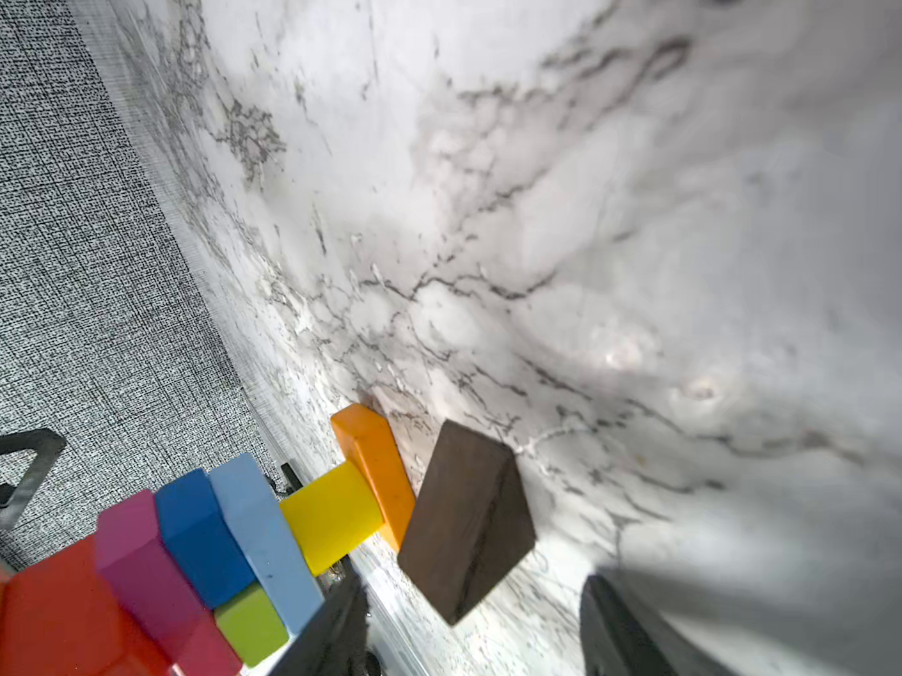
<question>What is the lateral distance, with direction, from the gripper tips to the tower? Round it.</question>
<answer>0.08 m to the left.</answer>
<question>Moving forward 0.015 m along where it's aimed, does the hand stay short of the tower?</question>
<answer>Yes.</answer>
